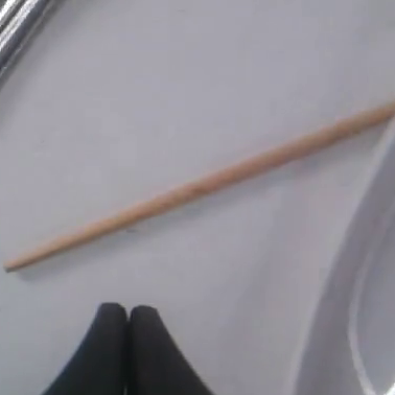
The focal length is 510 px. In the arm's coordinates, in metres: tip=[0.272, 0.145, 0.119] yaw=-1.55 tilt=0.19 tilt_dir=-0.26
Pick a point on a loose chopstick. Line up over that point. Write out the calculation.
Loose chopstick: at (203, 188)
Spot straight below the gripper: (115, 255)
Error right in the picture ≈ 0.040 m
Error up in the picture ≈ 0.030 m
Picture right, in the arm's axes = (cos(yaw), sin(yaw)) = (cos(-1.55), sin(-1.55)) = (0.021, -1.000)
Picture up, in the arm's axes = (-sin(yaw), cos(yaw)) = (1.000, 0.021)
Move = error right × picture right + error up × picture up = 0.040 × (0.021, -1.000) + 0.030 × (1.000, 0.021) = (0.031, -0.039) m
New position = tip + move = (0.272, 0.145) + (0.031, -0.039) = (0.303, 0.106) m
Distance to move = √(0.031² + (-0.039)²) = 0.050 m
Lined up to begin with (within 0.02 m)? 0.050 ≥ 0.02, so no
